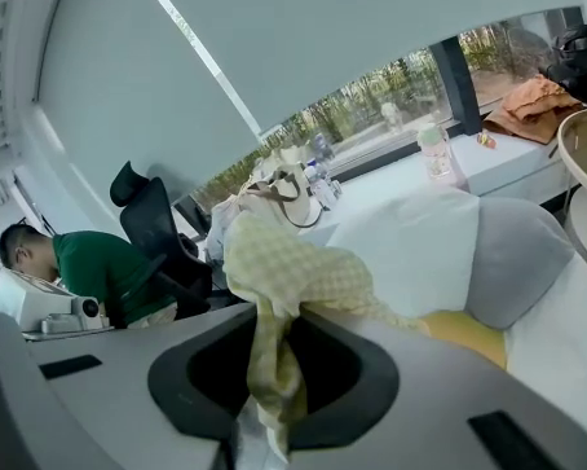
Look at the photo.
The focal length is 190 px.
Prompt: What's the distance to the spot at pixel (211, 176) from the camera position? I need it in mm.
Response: 946

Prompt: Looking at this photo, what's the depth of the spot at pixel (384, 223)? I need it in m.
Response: 0.574

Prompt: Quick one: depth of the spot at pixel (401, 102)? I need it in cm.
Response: 85.0

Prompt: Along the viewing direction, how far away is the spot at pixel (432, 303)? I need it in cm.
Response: 51.3

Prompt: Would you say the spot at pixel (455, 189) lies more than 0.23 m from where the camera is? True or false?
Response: True.

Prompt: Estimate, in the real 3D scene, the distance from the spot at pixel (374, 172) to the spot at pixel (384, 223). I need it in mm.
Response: 385

